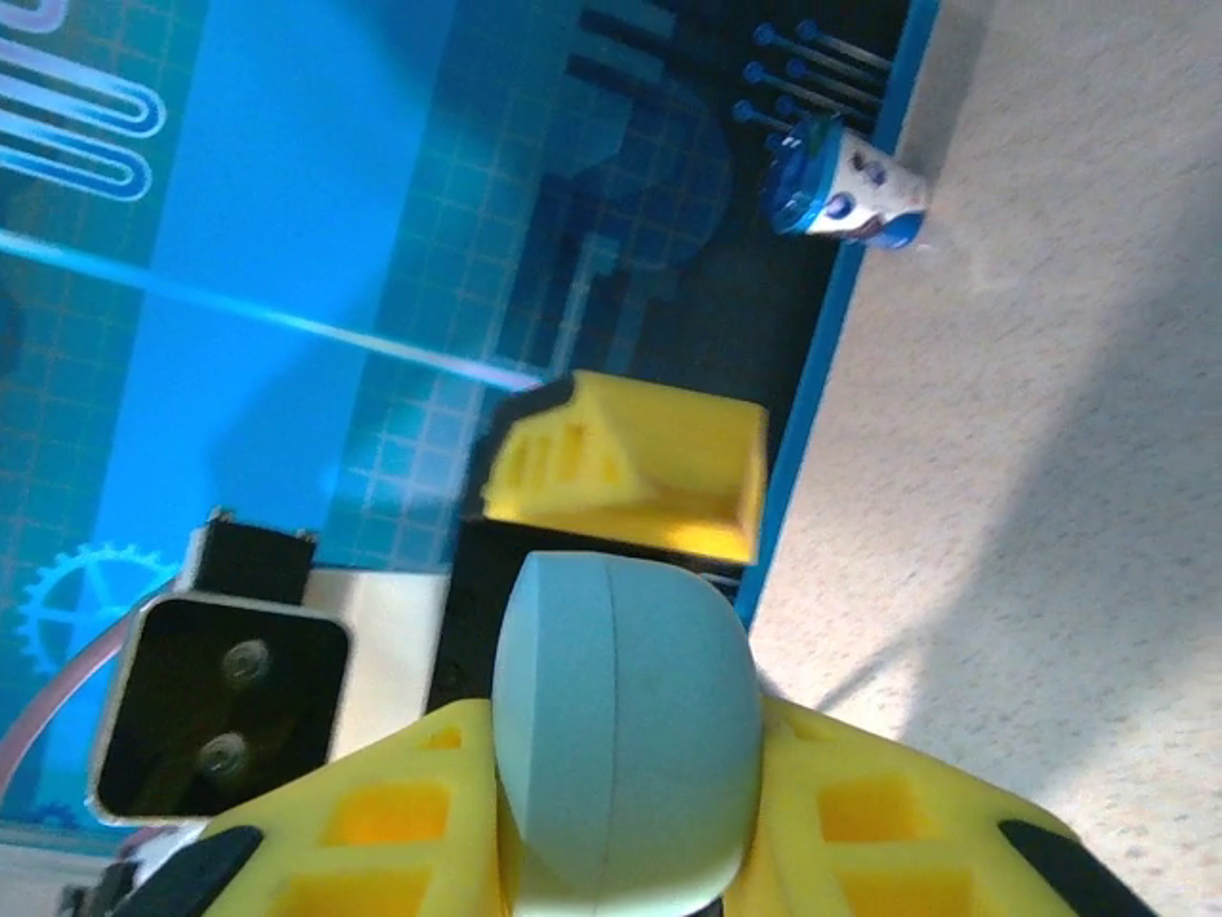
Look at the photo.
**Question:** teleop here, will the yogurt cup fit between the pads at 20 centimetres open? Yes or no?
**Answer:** Yes.

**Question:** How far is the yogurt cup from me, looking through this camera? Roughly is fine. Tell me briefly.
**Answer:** 57 centimetres or so.

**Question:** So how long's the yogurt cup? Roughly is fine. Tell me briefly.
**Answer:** Roughly 13 centimetres at its longest.

